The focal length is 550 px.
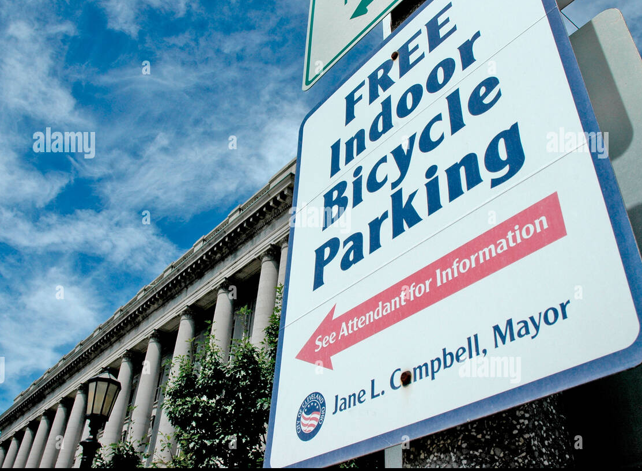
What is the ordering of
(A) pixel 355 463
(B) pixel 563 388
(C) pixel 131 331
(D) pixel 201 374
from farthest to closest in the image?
(C) pixel 131 331 → (D) pixel 201 374 → (A) pixel 355 463 → (B) pixel 563 388

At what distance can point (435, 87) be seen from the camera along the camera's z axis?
3.01 metres

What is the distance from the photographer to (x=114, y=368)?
42508 mm

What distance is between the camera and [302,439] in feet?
8.27

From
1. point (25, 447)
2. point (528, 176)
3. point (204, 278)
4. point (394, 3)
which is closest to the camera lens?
point (528, 176)

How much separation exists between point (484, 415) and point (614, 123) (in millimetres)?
1378

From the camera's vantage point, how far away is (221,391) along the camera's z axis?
639 inches

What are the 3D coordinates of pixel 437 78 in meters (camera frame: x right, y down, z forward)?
(0.64, -0.86, 3.04)

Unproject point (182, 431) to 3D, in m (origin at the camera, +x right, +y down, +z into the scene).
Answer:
(-4.02, 5.69, 15.77)

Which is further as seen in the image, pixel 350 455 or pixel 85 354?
pixel 85 354

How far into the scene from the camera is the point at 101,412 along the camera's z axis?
375 inches

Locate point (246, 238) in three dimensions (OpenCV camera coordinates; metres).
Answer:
(-4.33, 0.18, 31.99)

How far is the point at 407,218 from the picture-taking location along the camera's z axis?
106 inches

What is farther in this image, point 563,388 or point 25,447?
point 25,447

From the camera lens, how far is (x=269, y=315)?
27.0m

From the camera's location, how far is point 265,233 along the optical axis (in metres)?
30.6

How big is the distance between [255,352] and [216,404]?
7.02 feet

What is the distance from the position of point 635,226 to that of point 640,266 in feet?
1.52

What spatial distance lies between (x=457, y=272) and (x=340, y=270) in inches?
31.2

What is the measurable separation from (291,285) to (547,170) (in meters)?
1.65

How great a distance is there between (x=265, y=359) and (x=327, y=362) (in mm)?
15416

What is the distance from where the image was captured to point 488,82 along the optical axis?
8.83 ft

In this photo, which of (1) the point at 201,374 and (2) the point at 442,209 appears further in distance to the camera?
(1) the point at 201,374
